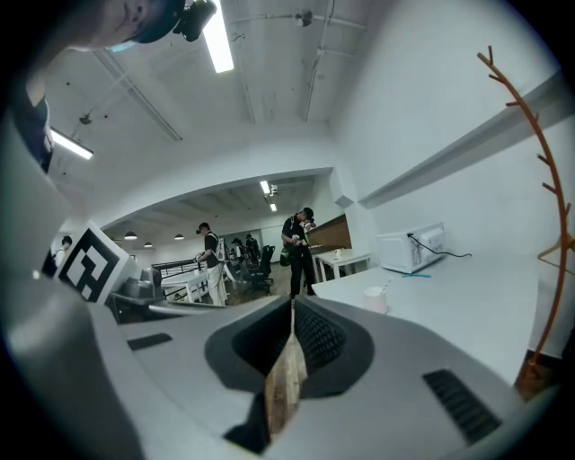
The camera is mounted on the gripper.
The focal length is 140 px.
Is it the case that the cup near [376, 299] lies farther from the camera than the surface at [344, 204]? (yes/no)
No

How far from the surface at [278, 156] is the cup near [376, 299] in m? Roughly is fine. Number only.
2.2

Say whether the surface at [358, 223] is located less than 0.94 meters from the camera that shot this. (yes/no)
No

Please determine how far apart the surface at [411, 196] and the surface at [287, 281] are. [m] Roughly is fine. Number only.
3.4

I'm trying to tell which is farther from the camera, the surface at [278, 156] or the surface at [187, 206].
surface at [187, 206]

